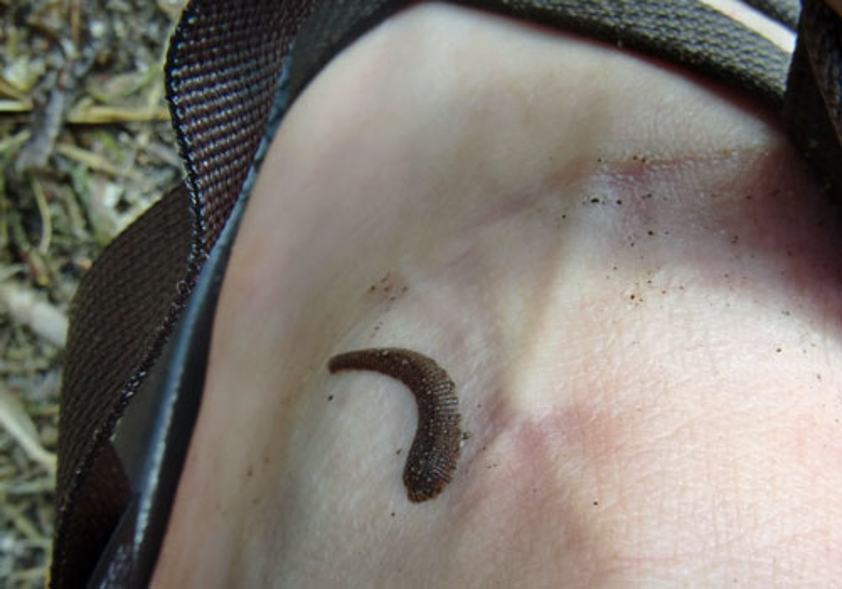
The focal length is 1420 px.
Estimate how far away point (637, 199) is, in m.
0.15
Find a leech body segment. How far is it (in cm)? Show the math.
Location: (430, 414)
Endpoints: (389, 349), (448, 482)
Apparent size = √((448 − 389)² + (482 − 349)²) = 145 px
Actual size ≈ 1.5 cm
Distance from the camera = focal length × actual size ÷ apparent size = 1420 × 1.5 ÷ 145 = 14.7 cm
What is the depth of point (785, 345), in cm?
14.3
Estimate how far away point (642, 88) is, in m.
0.16
